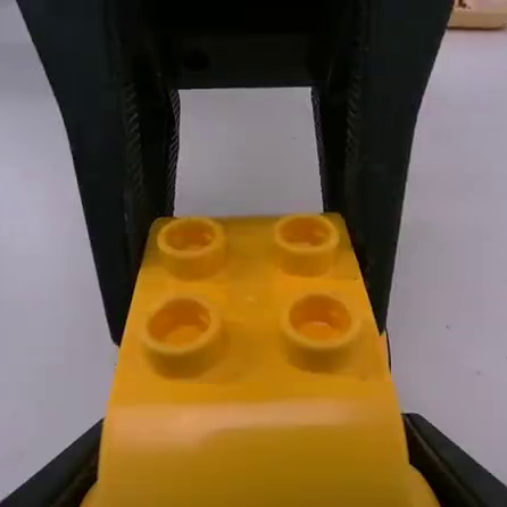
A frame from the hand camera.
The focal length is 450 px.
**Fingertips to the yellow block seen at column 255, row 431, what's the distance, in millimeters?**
53 millimeters

